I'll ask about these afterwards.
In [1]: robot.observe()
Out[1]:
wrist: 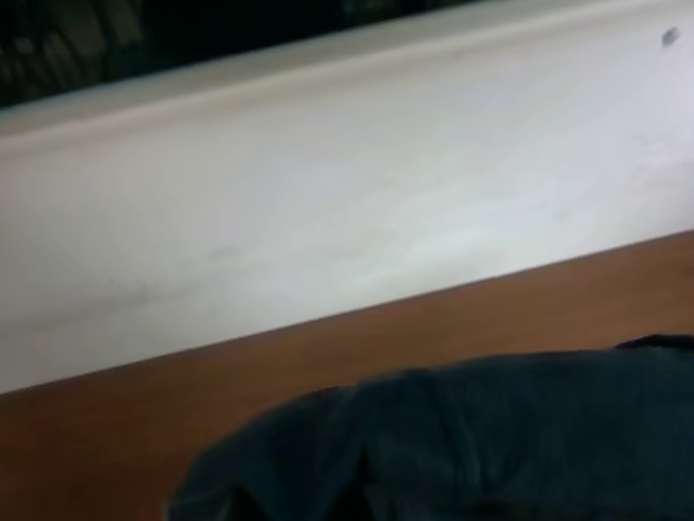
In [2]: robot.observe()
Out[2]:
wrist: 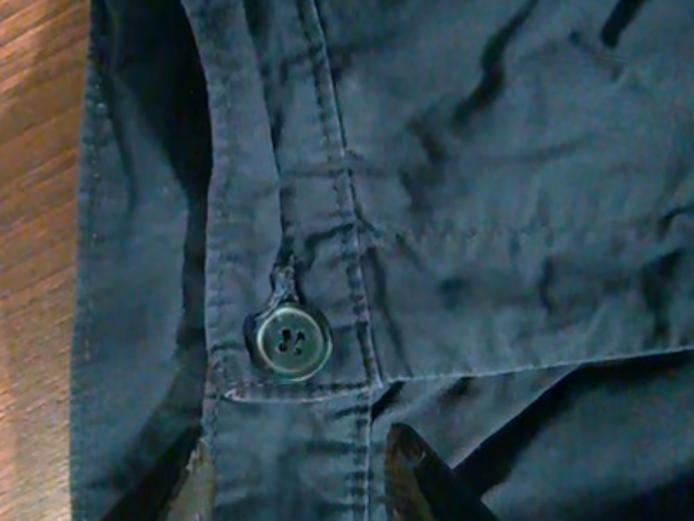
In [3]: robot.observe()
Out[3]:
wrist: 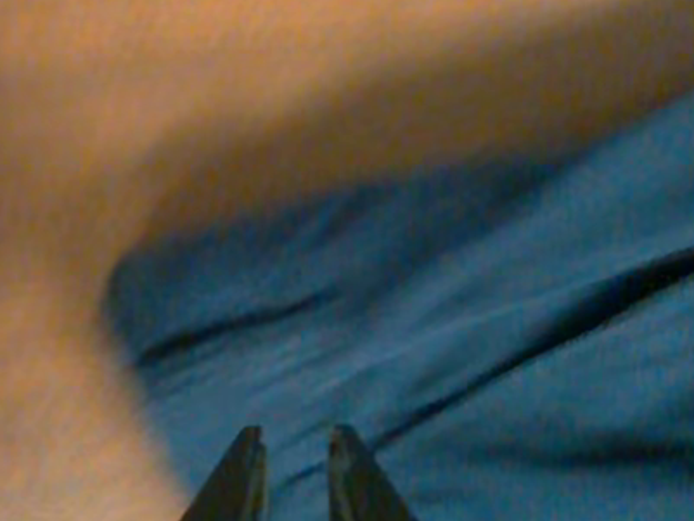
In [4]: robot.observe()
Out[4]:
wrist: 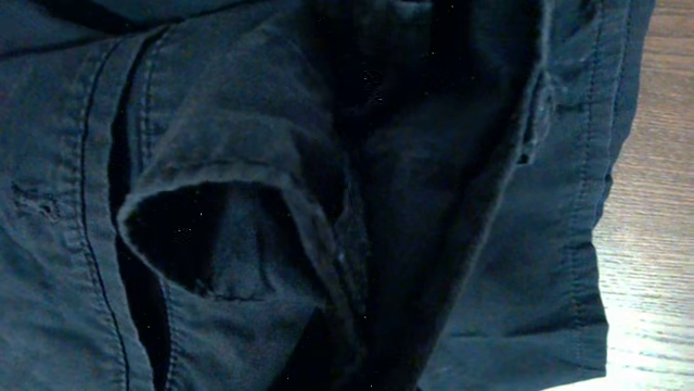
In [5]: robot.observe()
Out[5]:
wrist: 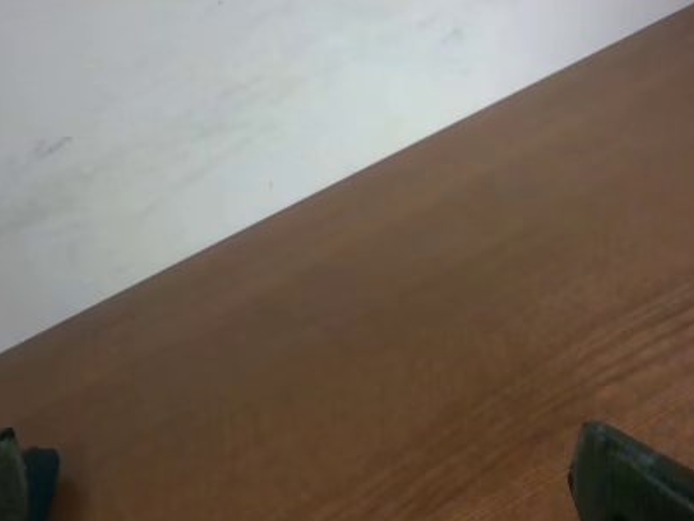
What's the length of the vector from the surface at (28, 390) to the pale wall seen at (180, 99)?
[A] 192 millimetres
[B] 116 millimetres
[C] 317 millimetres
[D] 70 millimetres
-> [C]
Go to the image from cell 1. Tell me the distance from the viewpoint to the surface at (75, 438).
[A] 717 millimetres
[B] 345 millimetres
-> [A]
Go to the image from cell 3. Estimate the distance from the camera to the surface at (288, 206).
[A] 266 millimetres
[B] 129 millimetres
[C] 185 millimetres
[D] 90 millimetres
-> [C]
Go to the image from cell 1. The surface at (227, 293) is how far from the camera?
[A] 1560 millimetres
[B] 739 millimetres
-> [B]
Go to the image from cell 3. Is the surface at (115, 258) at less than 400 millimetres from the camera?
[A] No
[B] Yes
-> [B]
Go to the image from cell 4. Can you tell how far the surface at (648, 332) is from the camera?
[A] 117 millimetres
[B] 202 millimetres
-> [B]
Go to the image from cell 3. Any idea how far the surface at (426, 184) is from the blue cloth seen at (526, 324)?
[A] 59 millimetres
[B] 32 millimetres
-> [A]
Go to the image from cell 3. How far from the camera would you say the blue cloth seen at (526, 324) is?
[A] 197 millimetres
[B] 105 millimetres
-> [A]
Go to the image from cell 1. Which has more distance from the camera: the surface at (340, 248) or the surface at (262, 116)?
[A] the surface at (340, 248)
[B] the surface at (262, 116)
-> [A]
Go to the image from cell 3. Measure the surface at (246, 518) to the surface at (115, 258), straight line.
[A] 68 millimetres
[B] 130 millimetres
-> [B]
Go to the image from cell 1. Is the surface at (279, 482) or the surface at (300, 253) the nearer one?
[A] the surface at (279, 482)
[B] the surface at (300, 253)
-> [A]
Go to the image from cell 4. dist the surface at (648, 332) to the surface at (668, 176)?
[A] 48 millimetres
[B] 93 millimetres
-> [B]
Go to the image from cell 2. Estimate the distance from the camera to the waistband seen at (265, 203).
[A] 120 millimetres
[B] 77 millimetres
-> [A]
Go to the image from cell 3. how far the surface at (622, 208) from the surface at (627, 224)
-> 6 millimetres
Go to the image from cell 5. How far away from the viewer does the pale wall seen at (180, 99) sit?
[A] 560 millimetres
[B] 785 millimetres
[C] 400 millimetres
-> [A]
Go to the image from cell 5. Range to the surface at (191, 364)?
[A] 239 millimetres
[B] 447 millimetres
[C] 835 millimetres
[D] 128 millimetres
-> [B]
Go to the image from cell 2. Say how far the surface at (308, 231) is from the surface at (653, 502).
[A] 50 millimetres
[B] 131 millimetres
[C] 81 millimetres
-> [B]
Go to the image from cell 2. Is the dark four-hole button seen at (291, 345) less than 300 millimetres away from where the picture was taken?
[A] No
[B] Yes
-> [B]
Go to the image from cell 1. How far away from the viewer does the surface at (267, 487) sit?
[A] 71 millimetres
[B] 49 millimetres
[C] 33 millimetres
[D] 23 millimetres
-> [A]
